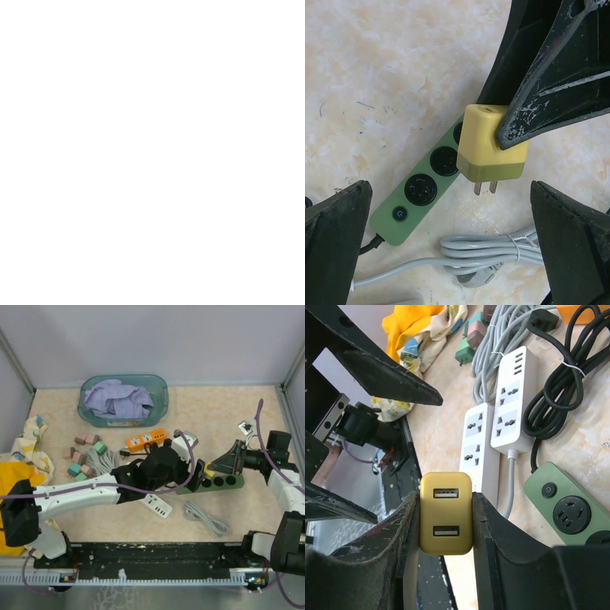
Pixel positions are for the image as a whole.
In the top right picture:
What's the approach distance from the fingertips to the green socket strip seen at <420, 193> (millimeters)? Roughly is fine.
About 83 mm.

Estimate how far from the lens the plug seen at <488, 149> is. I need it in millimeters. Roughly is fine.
About 164 mm.

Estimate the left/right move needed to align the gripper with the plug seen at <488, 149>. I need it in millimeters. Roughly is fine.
Right: 23 mm.

